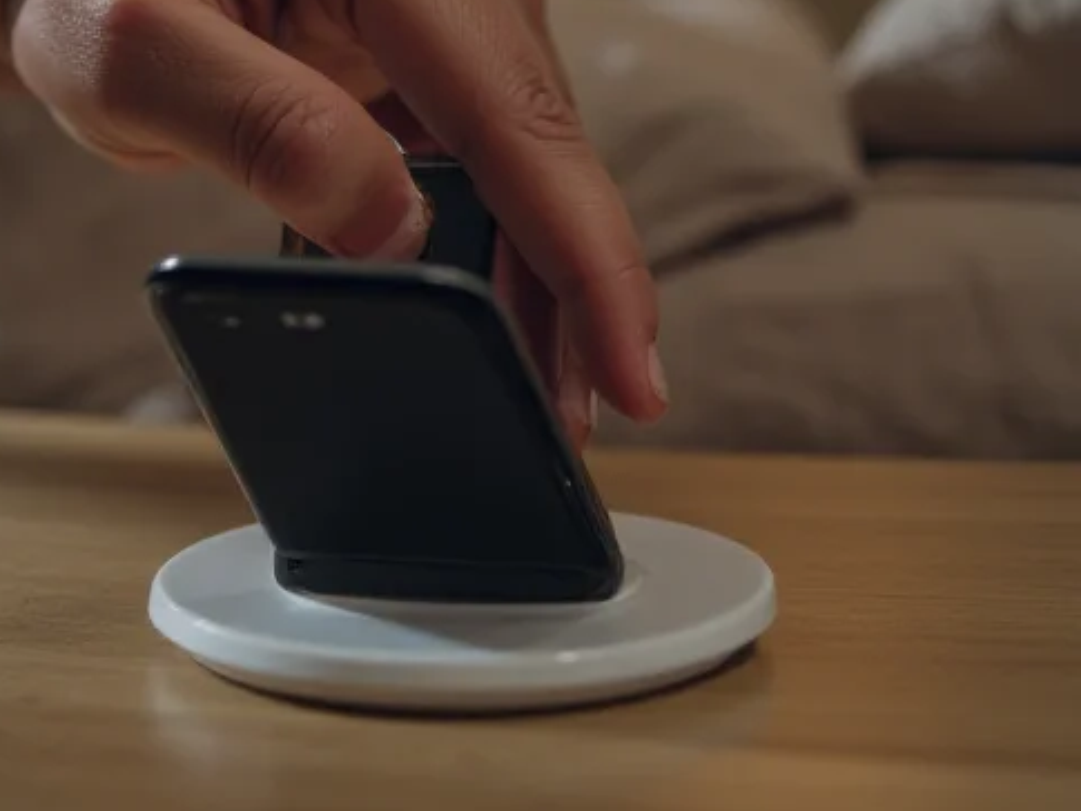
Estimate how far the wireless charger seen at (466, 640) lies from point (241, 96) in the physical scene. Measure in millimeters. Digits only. 125
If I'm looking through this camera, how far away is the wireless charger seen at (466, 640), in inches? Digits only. 24.3
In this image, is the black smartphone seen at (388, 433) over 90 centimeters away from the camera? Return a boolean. False
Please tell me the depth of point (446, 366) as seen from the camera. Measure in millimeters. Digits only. 607
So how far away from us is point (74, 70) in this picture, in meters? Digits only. 0.728
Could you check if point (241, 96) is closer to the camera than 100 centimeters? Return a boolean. True
